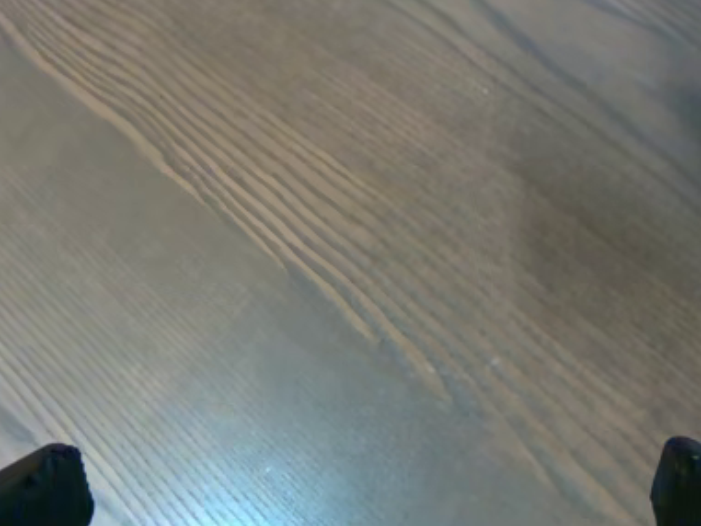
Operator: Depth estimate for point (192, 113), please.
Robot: About 17.4 in.
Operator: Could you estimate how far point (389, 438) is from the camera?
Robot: About 14.4 in.
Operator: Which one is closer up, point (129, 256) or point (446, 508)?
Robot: Point (446, 508).
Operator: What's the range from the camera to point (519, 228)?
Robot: About 15.2 in.
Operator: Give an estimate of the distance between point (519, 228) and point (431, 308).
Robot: About 3.0 in.
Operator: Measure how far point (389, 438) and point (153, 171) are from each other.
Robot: About 9.8 in.
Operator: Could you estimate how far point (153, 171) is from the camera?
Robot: About 17.1 in.
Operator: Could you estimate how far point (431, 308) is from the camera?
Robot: About 15.1 in.
